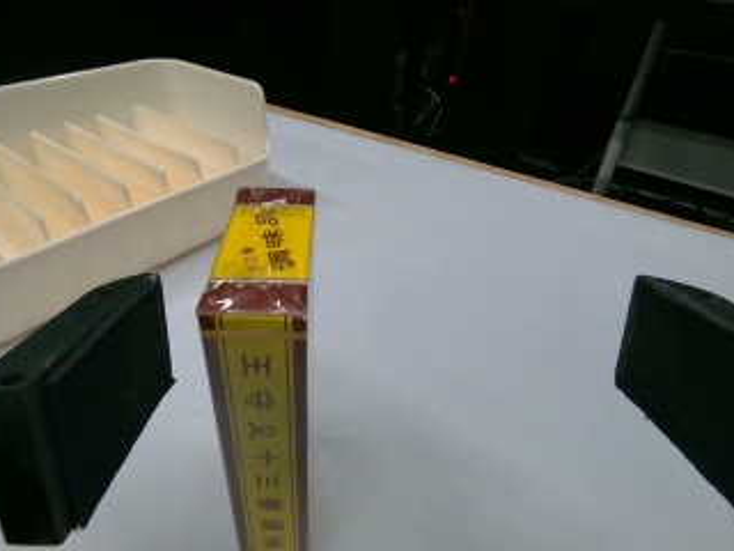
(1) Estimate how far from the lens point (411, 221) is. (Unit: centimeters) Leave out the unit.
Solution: 38.6
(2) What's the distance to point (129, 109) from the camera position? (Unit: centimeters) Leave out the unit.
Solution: 38.4
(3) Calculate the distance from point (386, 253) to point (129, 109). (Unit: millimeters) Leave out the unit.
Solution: 234
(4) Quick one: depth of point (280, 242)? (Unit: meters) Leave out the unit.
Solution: 0.123
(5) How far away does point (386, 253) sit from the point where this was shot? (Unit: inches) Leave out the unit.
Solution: 13.7
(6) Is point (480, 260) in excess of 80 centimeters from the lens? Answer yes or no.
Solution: No.
